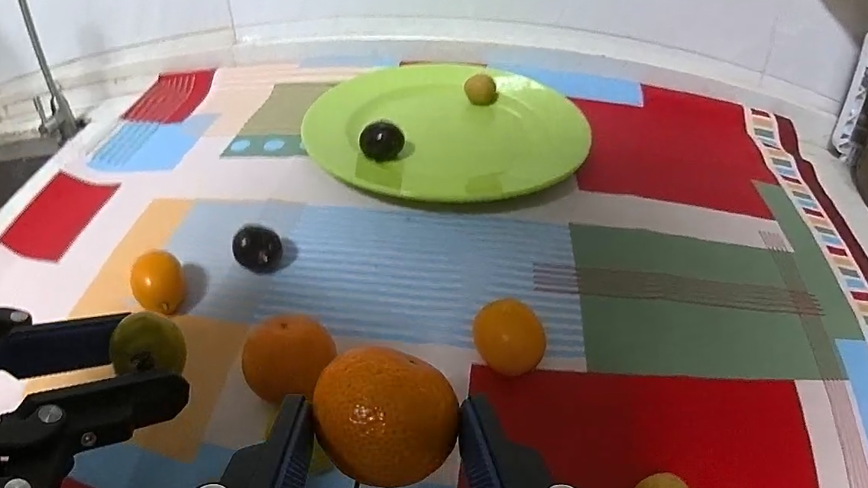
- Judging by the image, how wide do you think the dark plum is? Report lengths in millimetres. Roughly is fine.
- around 29 mm
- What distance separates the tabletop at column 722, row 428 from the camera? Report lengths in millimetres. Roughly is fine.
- around 173 mm
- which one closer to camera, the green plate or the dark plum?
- the dark plum
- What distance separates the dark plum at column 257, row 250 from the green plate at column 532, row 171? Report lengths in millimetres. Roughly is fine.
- around 181 mm
